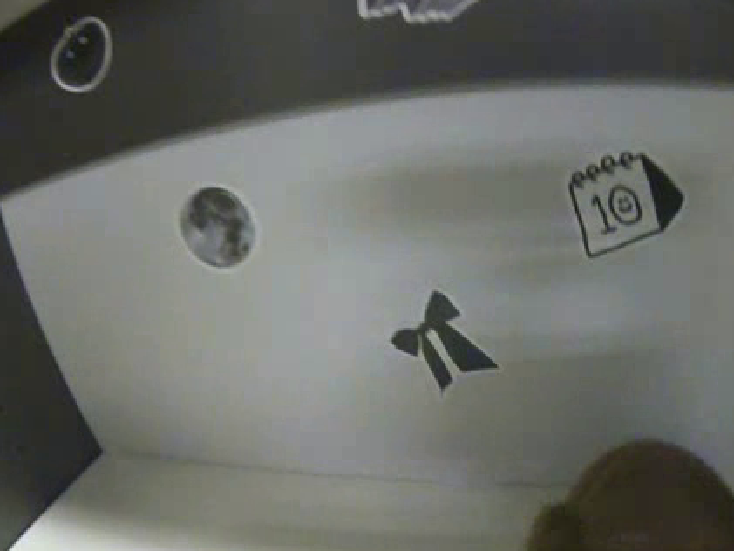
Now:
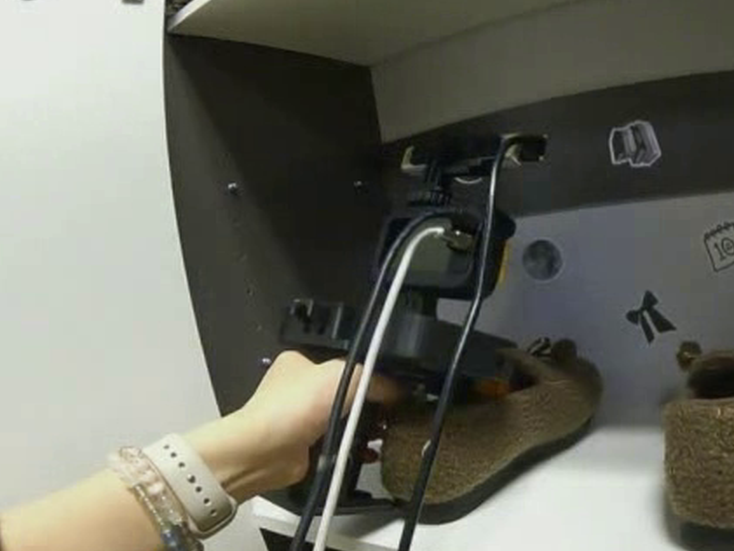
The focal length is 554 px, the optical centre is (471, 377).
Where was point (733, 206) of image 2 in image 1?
[632, 118]
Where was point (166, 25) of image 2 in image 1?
out of view
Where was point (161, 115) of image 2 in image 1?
out of view
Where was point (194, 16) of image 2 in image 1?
out of view
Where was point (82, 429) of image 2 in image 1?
out of view
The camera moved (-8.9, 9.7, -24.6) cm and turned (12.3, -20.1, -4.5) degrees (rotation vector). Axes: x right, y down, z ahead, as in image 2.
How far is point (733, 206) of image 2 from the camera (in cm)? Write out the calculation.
In image 1: (632, 118)
Lens distortion: too large to triangulate
Depth by eye: about 40.3 cm
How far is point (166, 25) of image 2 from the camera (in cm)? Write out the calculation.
In image 1: out of view, so can't triangulate
Depth by eye: about 30.6 cm
